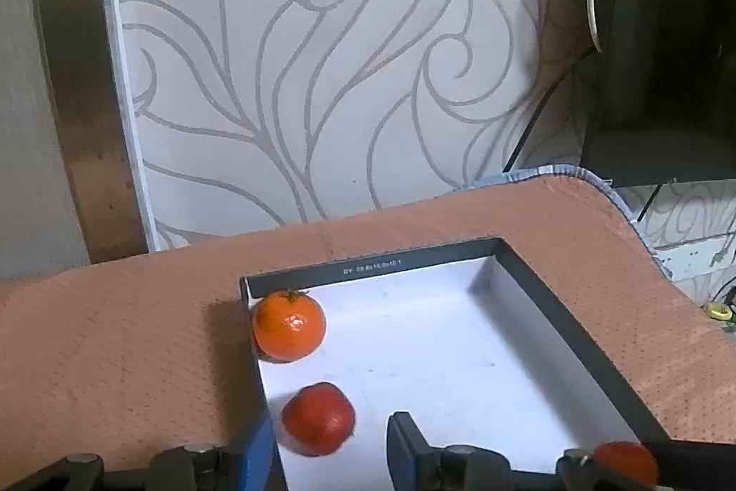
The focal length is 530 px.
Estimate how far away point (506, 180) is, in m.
0.54
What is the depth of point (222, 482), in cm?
10.4
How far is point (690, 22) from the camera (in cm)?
42.6
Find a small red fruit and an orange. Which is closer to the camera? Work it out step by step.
Small red fruit: pixel (318, 418), depth ≈ 24.5 cm
Orange: pixel (289, 325), depth ≈ 29.3 cm
Compare the depths: 24.5 < 29.3
Closer to the camera: small red fruit
